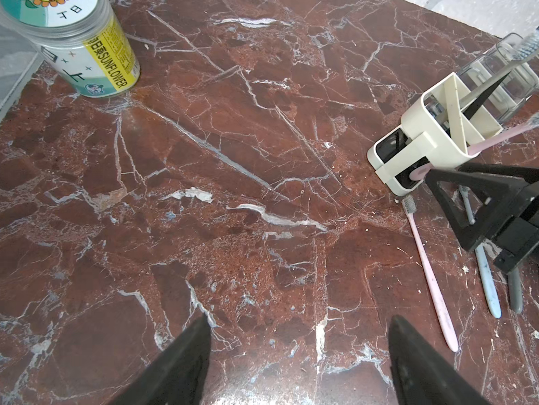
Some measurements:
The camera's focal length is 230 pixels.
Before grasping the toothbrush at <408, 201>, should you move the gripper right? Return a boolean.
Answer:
True
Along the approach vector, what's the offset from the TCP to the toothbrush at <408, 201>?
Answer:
About 219 mm
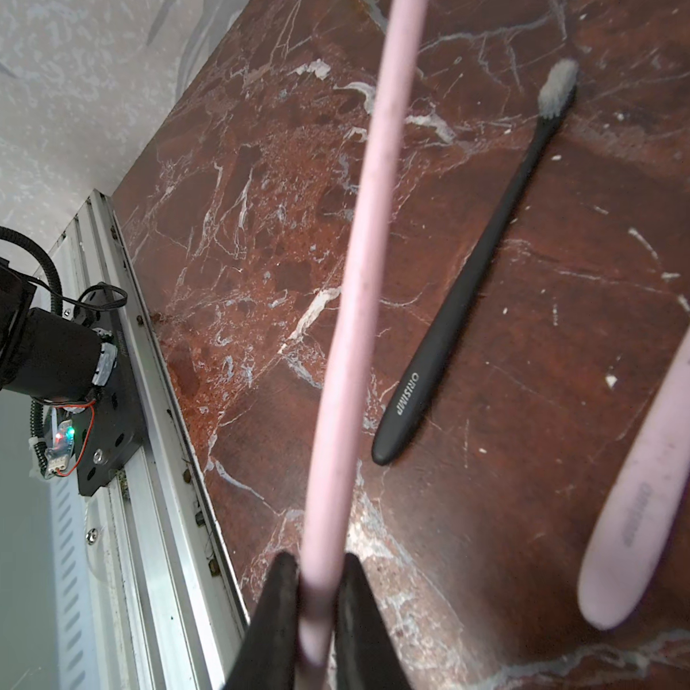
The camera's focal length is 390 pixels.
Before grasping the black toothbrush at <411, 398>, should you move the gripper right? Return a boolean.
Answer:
True
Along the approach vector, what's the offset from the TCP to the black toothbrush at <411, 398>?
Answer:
About 78 mm
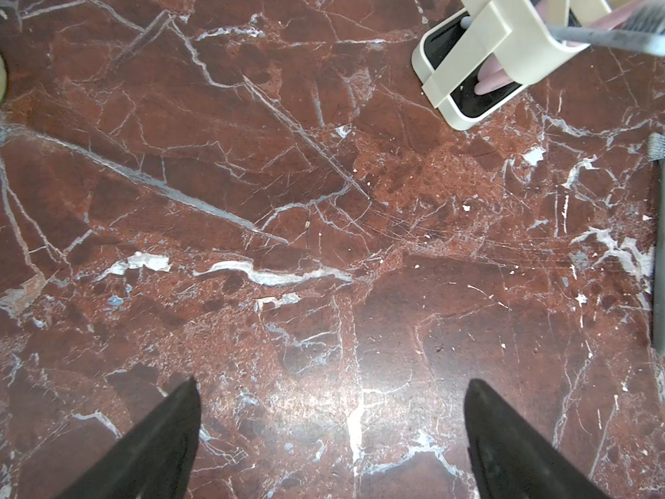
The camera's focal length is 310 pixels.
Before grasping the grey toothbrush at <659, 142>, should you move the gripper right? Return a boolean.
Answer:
True
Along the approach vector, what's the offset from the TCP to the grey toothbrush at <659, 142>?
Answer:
About 219 mm
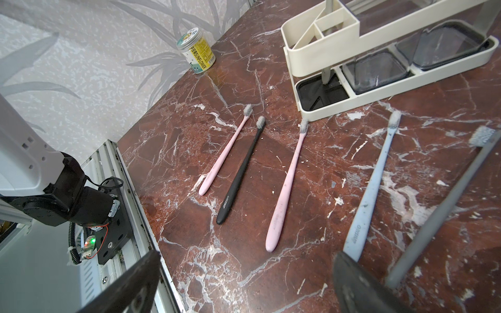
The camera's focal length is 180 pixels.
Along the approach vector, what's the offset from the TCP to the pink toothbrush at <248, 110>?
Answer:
About 282 mm
